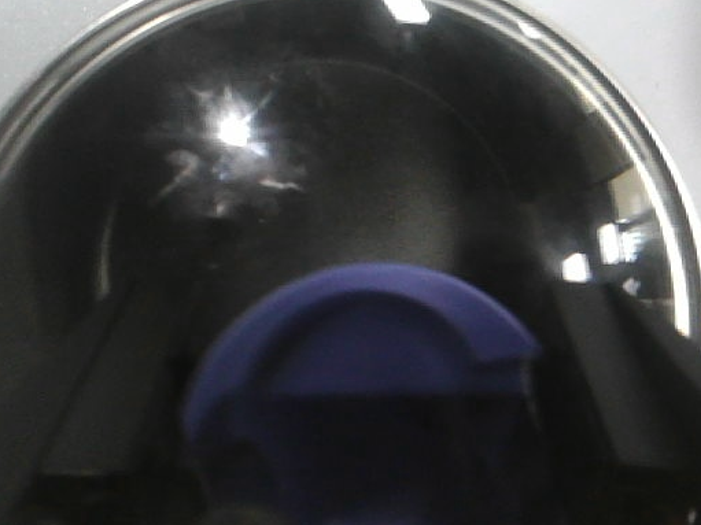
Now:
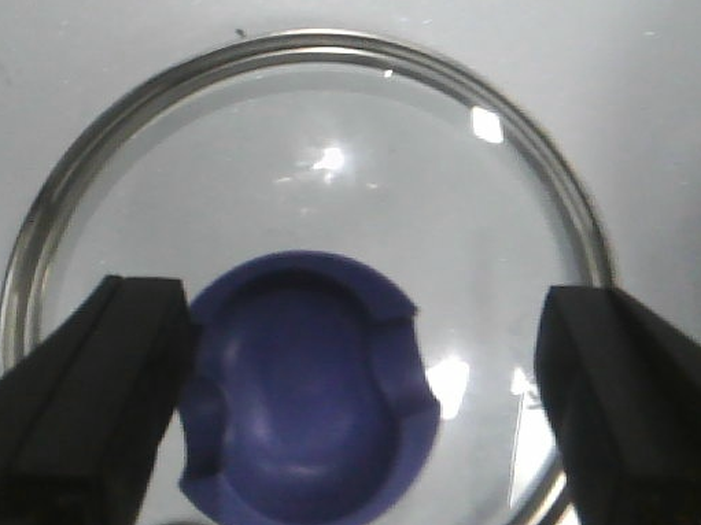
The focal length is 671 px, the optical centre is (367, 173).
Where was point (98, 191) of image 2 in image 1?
out of view
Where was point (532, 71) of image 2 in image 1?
out of view
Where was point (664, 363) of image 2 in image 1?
on the gripper
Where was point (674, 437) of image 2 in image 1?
on the gripper
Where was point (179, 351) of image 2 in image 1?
on the gripper
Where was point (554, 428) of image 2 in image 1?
on the gripper
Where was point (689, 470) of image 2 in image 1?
on the gripper
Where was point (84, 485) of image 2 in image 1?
on the gripper
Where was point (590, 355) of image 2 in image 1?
on the gripper
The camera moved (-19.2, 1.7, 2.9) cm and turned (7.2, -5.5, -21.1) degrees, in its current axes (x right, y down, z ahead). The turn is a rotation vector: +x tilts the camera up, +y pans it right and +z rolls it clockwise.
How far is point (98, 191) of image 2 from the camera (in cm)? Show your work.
Same point in image 1: out of view, so can't triangulate
Depth ~ 19.6 cm
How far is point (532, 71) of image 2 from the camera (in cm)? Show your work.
Same point in image 1: out of view, so can't triangulate
Depth ~ 20.2 cm
